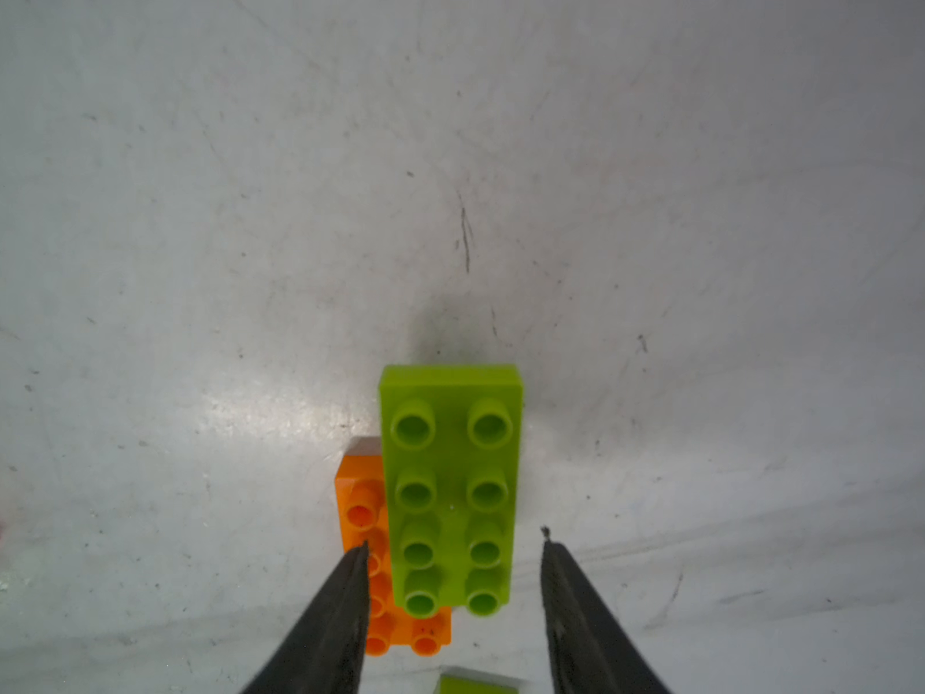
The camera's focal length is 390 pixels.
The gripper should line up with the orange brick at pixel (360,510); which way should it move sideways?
left
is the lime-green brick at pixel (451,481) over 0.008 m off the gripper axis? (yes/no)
yes
